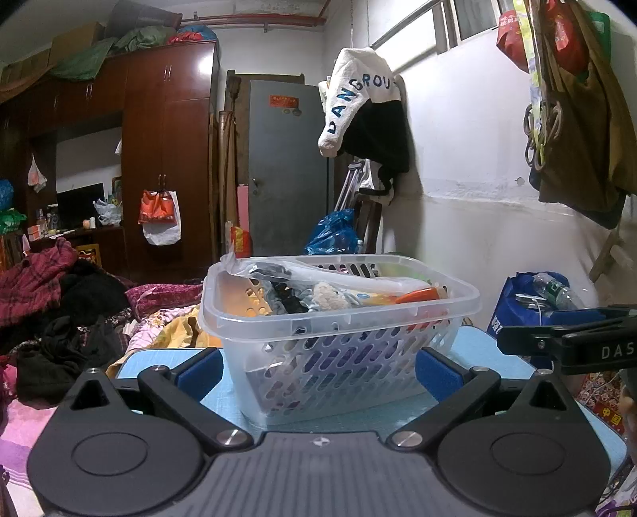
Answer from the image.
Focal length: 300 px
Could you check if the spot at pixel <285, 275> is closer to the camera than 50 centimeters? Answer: Yes.
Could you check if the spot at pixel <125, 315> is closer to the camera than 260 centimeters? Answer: Yes.
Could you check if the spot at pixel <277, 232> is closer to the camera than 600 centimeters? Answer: Yes.
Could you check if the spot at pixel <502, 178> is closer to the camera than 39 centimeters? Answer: No.
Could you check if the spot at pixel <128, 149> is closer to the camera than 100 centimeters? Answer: No.
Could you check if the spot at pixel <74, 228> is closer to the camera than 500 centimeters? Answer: Yes.
